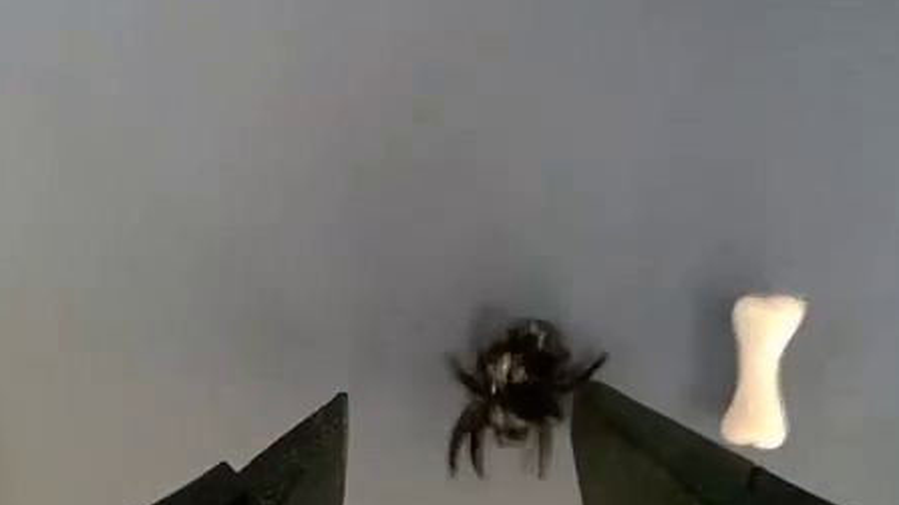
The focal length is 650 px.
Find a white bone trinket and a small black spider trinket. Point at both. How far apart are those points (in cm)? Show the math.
White bone trinket: pixel (761, 369), depth ≈ 9.9 cm
Small black spider trinket: pixel (511, 387), depth ≈ 10.7 cm
Offset in the image plane ≈ 3.7 cm
Depth offset = 10.7 − 9.9 = 0.8 cm
Total distance = √(offset in the image plane² + depth offset²) = √(3.7² + 0.8²) = 3.8 cm
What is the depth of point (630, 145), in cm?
9.6
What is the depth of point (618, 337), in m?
0.104
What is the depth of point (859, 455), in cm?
10.5
